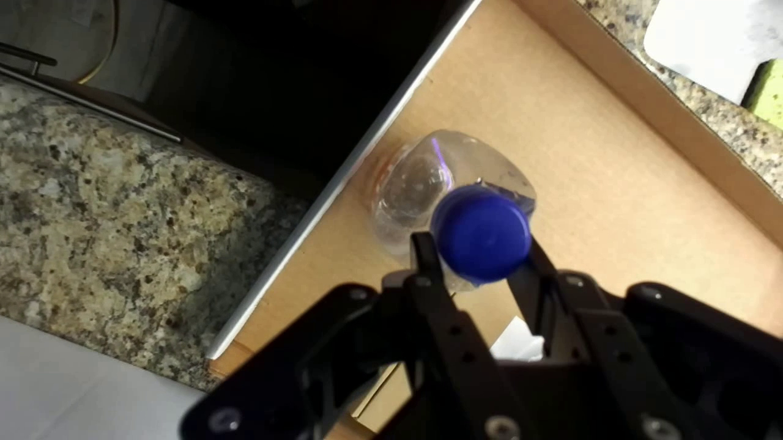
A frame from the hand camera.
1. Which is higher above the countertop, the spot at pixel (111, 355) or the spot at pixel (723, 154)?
The spot at pixel (723, 154)
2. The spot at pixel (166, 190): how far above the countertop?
0 mm
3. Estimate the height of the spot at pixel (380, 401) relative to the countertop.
28 mm
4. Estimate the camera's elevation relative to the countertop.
319 mm
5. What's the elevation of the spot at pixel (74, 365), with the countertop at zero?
26 mm
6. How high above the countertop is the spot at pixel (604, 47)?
28 mm
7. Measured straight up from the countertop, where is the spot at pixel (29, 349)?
27 mm
